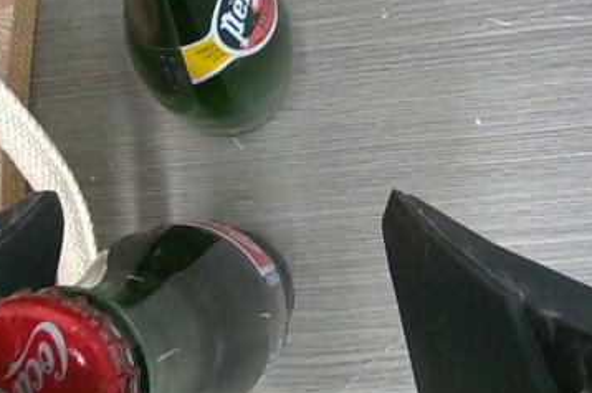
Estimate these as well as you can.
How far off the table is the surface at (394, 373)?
0 millimetres
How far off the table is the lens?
327 millimetres
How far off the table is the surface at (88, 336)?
242 millimetres
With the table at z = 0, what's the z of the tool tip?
178 millimetres
